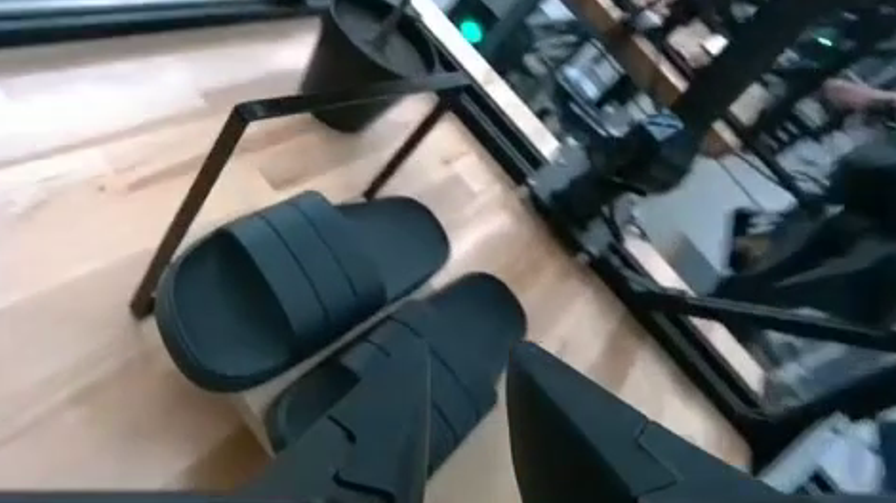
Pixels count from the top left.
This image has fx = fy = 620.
In this image, the black slide at (x=279, y=281) sits on the gripper's left.
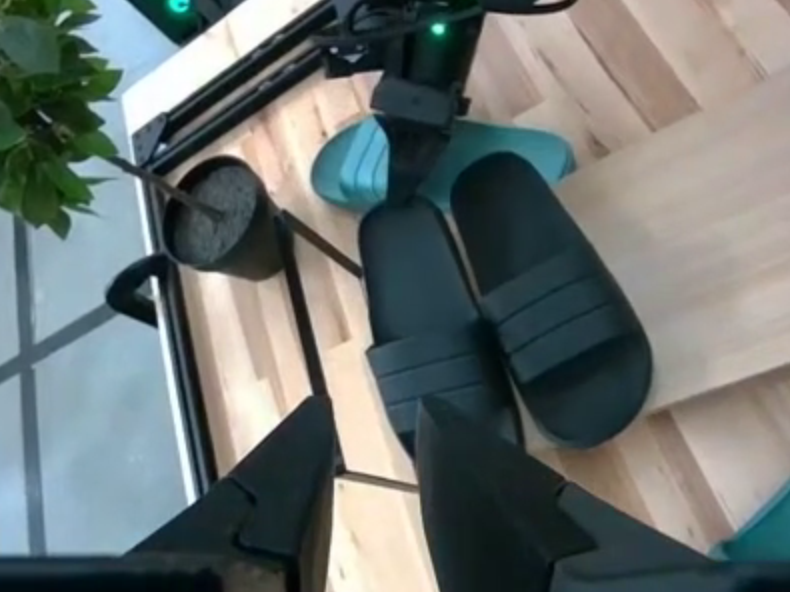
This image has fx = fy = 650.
In this image, the black slide at (x=555, y=305) sits on the gripper's right.
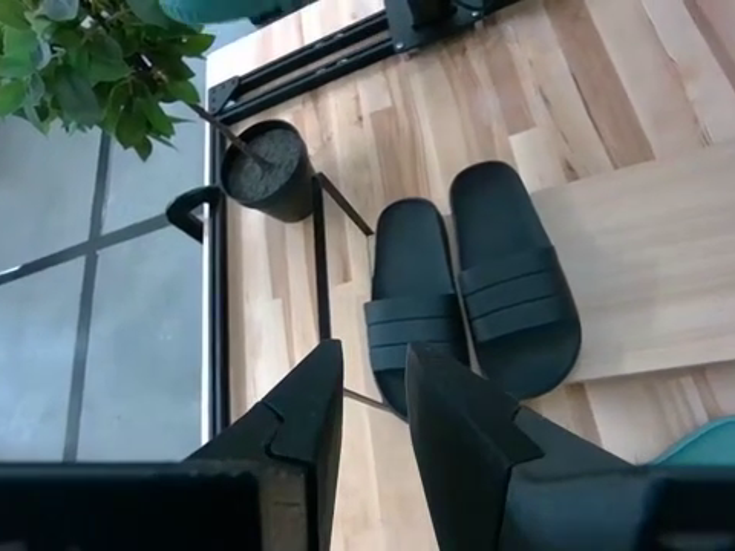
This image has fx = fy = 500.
In this image, the black slide at (x=522, y=316) sits on the gripper's right.
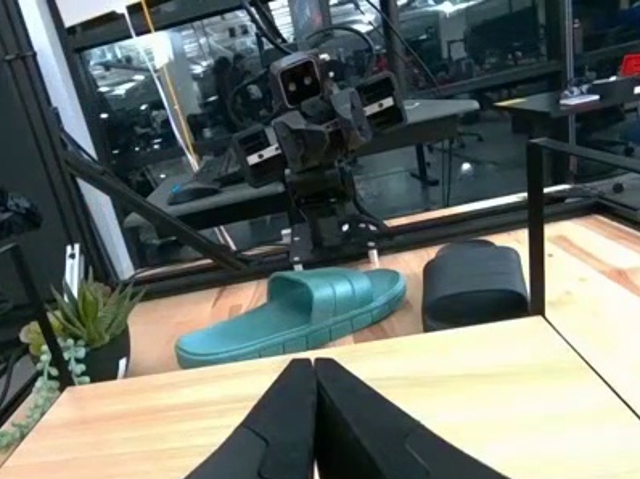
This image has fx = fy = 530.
In this image, the teal slide sits on the gripper's right.
